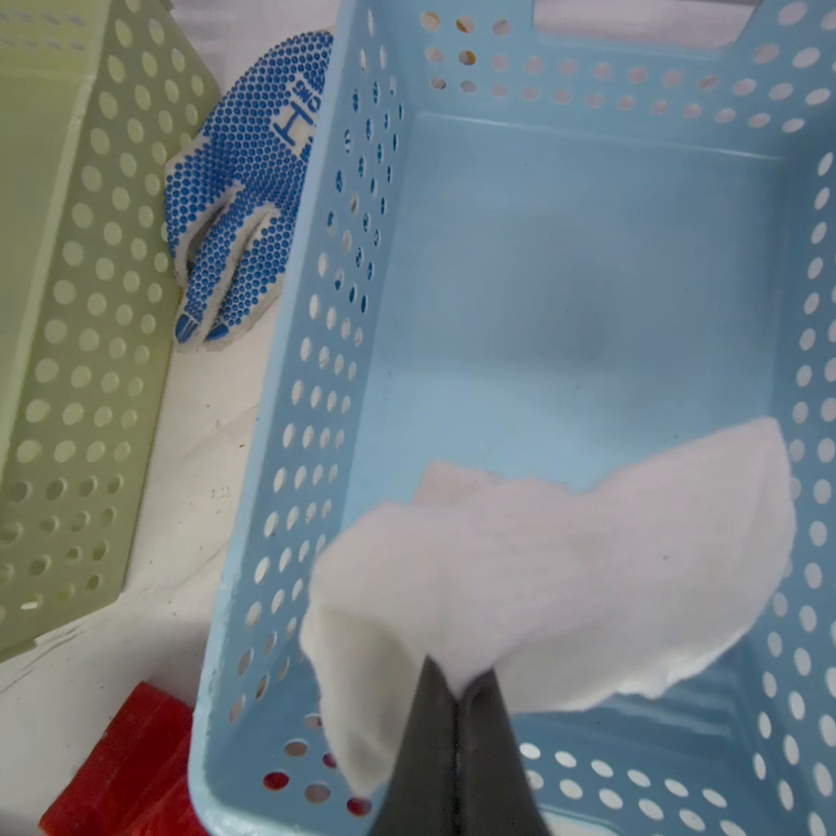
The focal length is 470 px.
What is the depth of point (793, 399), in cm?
20.3
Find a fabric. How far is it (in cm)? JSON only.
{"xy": [235, 178], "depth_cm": 24.7}
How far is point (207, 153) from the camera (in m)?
0.234
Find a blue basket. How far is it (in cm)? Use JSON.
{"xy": [667, 242], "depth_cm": 22.8}
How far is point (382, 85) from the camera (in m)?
0.196
